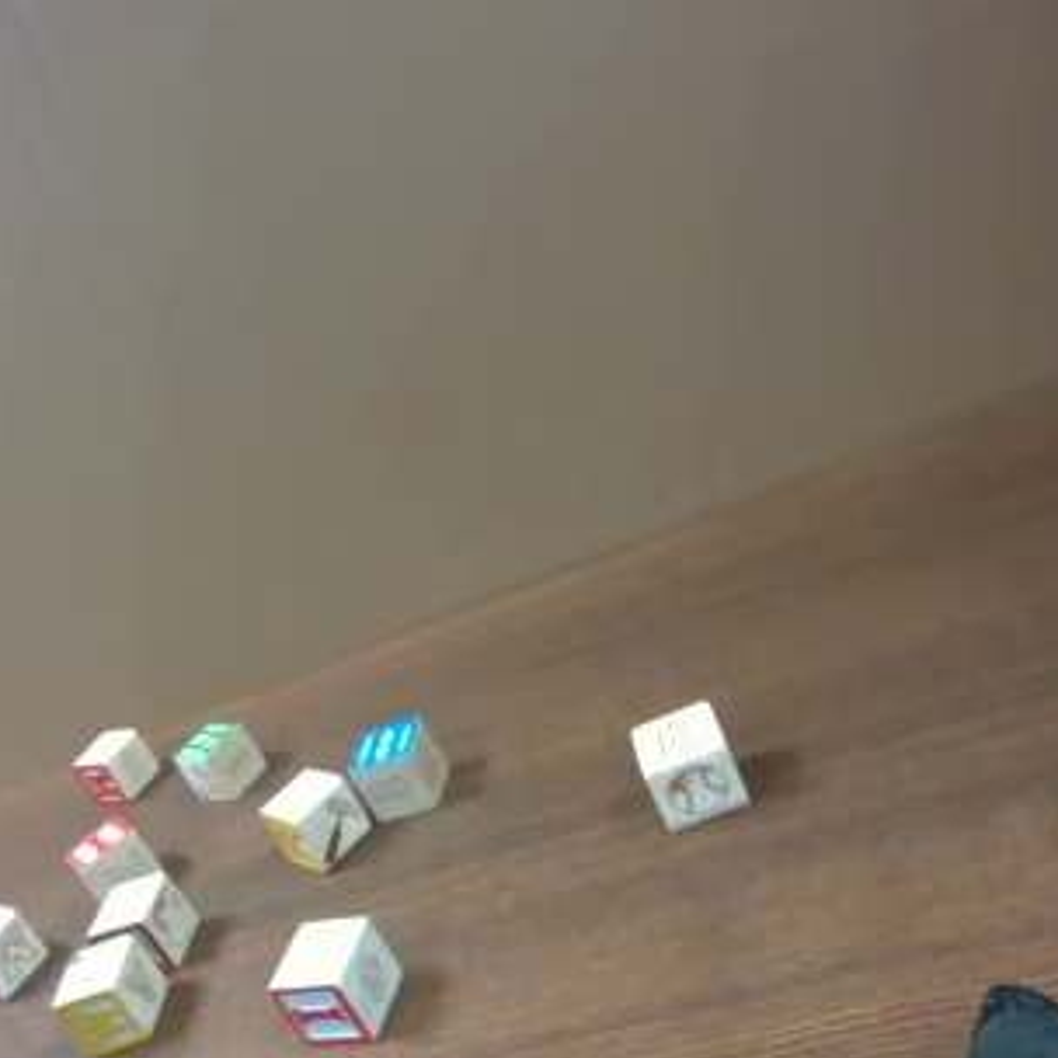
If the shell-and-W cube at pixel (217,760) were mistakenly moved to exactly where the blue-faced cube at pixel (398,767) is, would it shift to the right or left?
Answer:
right
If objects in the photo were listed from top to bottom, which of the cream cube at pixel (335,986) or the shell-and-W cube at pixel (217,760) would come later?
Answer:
the cream cube
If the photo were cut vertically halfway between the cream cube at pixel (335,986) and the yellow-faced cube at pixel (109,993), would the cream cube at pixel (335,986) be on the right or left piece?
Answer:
right
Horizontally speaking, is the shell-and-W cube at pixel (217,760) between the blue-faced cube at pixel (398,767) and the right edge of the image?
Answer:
no
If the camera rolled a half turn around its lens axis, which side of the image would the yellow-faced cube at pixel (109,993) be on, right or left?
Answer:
right
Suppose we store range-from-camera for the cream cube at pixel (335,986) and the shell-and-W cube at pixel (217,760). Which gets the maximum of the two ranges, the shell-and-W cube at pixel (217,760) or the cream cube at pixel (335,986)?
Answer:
the shell-and-W cube
